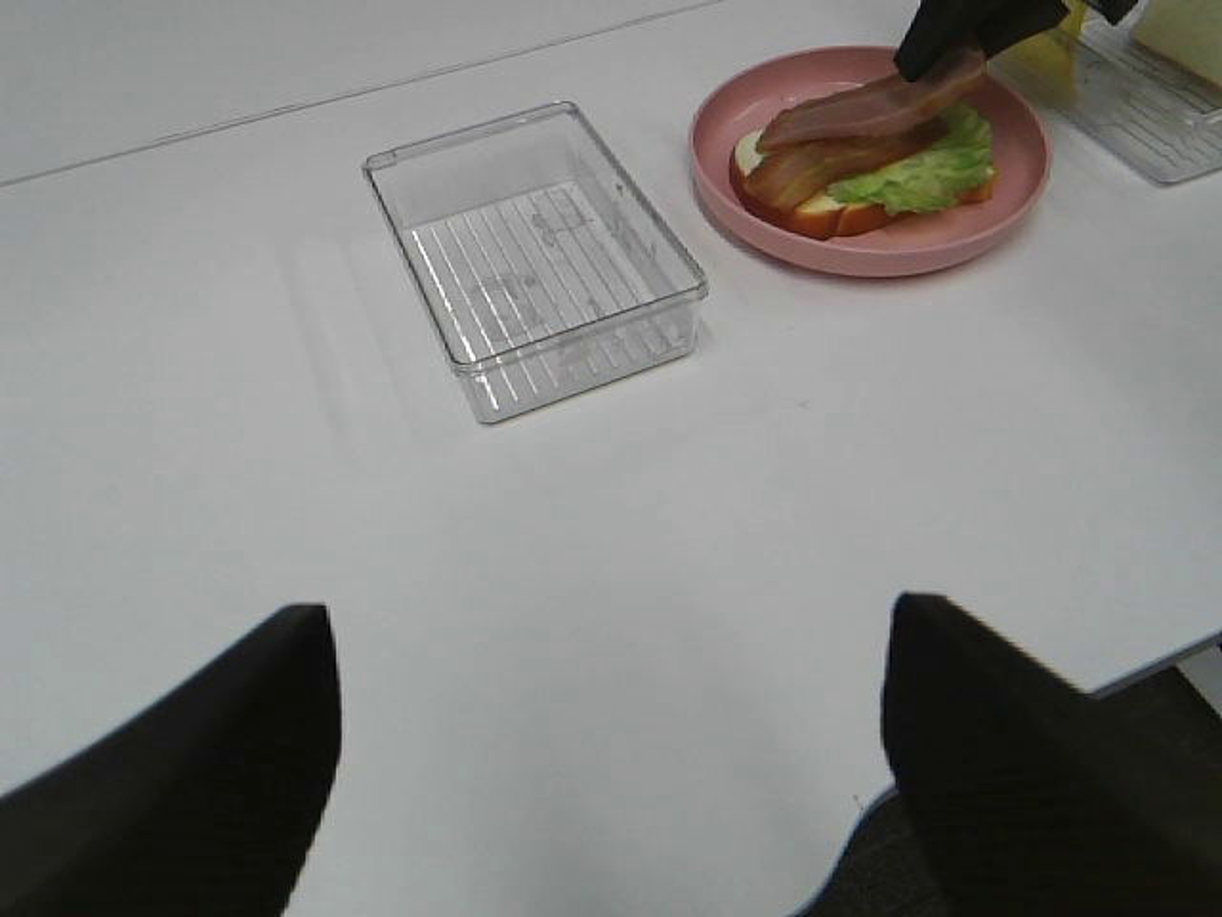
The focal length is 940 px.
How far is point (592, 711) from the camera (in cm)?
37.1
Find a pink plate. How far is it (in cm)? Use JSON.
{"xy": [927, 243], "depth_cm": 53.4}
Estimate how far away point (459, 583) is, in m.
0.41
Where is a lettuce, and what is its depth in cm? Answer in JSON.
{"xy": [927, 182], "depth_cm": 53.9}
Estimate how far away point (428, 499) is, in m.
0.44
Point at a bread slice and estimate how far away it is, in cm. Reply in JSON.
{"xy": [821, 218], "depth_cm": 53.3}
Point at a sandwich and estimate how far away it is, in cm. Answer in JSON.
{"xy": [892, 148], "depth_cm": 54.9}
